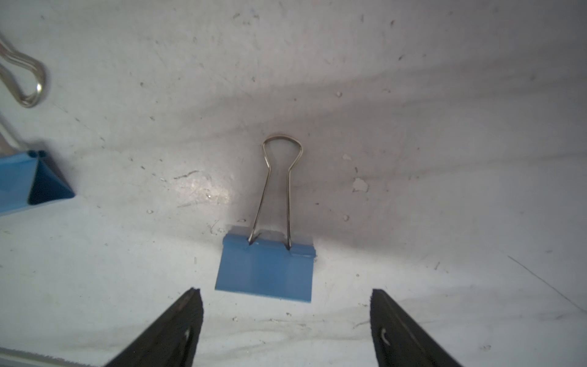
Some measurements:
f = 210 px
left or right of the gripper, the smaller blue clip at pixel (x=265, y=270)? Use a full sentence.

In this image, the smaller blue clip at pixel (x=265, y=270) sits on the gripper's left.

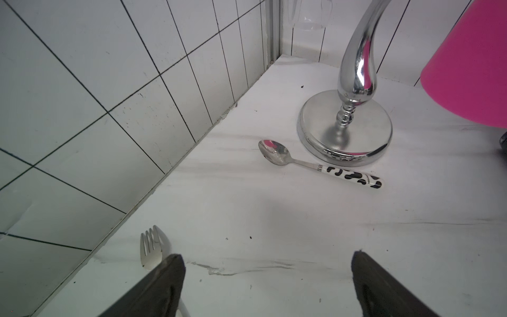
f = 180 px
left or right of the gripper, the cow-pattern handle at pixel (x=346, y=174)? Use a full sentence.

In this image, the cow-pattern handle at pixel (x=346, y=174) sits on the gripper's right.

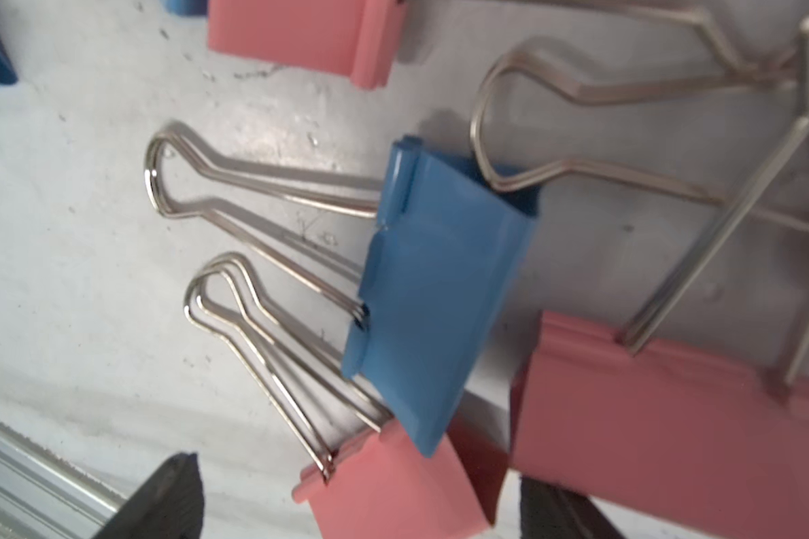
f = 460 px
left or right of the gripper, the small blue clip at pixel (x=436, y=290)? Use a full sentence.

In this image, the small blue clip at pixel (x=436, y=290) sits on the gripper's right.

